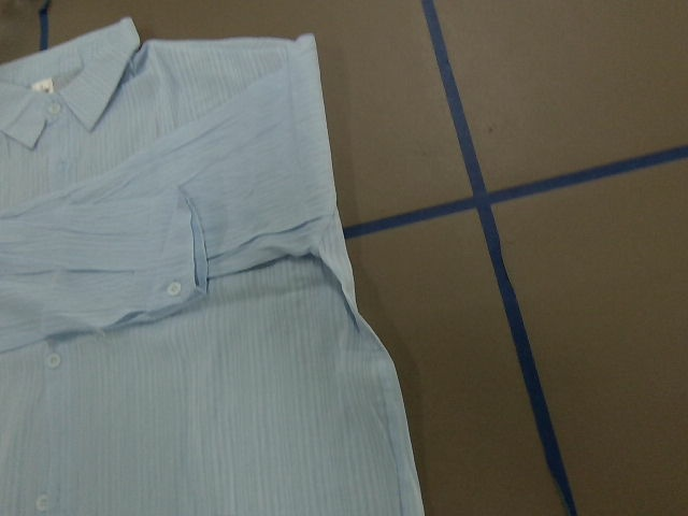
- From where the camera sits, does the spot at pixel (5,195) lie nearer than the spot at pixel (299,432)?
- no
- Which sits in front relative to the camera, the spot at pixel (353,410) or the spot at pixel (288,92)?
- the spot at pixel (353,410)
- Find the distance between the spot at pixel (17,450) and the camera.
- about 39.9 cm
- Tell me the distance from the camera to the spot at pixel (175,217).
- about 43.2 cm
